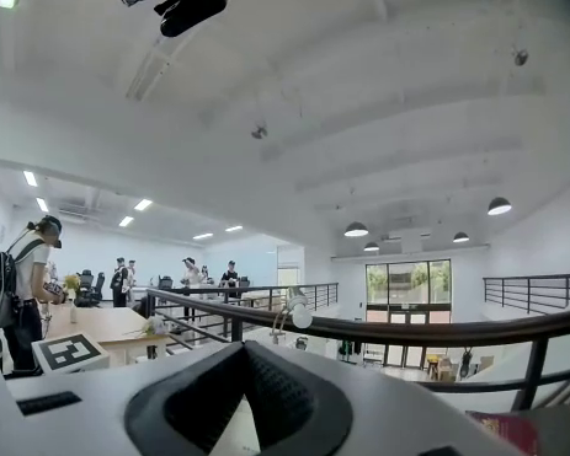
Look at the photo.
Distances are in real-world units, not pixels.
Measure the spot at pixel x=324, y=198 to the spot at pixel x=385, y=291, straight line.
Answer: roughly 4.03 meters
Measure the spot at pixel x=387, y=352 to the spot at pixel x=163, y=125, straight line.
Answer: roughly 8.51 meters
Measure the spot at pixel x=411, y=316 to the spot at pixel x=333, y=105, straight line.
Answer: roughly 6.74 meters
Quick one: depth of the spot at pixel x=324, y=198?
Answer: roughly 5.17 meters
